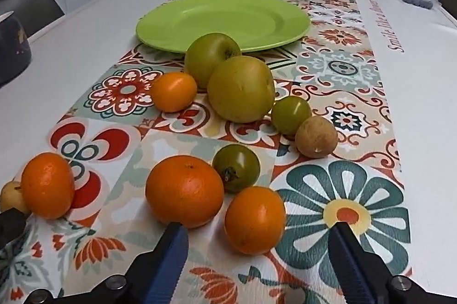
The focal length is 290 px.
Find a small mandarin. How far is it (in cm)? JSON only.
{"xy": [174, 92], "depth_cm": 20.9}
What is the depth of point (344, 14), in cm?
43.1
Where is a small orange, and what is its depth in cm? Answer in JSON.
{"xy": [255, 220], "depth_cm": 13.4}
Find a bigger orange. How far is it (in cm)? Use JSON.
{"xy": [185, 192], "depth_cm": 13.6}
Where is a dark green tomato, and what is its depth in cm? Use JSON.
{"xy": [237, 168], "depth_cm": 15.9}
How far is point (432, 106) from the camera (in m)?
0.254
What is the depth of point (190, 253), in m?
0.145
